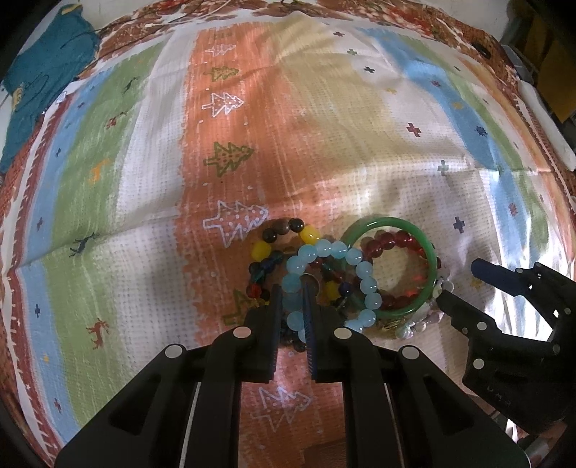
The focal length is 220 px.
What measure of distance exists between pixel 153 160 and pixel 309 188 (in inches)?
5.55

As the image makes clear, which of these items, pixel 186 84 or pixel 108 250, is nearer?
pixel 108 250

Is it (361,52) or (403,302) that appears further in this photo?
(361,52)

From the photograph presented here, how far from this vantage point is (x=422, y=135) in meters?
0.188

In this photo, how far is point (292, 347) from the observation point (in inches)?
5.16

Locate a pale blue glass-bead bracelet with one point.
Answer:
(357, 261)

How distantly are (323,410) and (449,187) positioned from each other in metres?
0.216

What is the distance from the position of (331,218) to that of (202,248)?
0.300 feet

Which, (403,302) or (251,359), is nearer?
(251,359)

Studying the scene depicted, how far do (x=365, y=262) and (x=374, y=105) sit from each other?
17.1 cm

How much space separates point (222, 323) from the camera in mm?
131

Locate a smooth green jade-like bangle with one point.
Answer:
[414, 230]

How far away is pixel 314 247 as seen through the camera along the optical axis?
137 mm

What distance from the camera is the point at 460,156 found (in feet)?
0.570

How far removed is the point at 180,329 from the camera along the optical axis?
0.124m

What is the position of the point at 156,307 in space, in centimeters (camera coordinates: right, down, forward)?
(-9.3, 4.8, 12.6)

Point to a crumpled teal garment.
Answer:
(43, 79)

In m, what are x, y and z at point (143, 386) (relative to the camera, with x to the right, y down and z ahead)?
(-0.046, 0.046, 0.045)

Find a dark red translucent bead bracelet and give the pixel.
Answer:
(392, 241)

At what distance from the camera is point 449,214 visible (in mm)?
164

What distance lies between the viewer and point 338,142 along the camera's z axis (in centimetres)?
17.1
